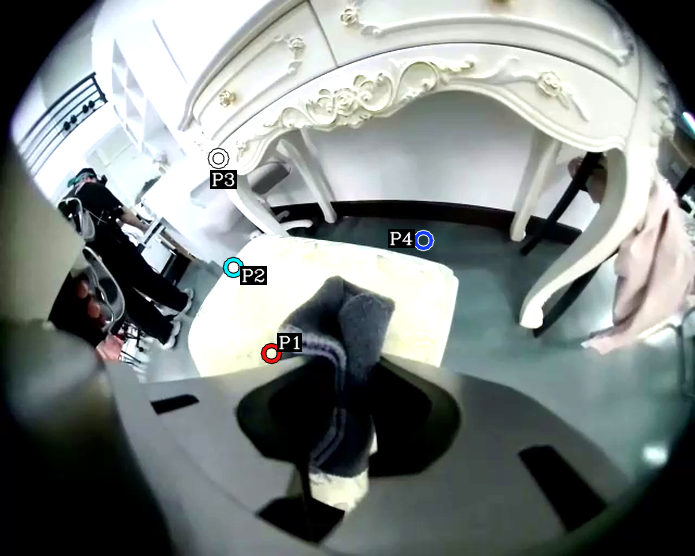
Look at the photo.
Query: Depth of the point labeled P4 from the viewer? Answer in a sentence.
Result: Measured from the camera, the point labeled P4 is 26.9 inches away.
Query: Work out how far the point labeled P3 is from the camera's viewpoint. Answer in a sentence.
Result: The point labeled P3 is at a depth of 13.0 inches.
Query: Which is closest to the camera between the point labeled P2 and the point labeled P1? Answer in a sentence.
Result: Depth-wise, of the point labeled P2 and the point labeled P1, the nearer is the point labeled P1.
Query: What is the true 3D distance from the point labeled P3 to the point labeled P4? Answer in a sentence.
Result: The estimated distance from the point labeled P4 to the point labeled P3 is 31.8 inches.
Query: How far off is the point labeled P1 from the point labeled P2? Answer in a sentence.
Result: A string stretched from the point labeled P2 to the point labeled P1 would measure 7.2 inches.
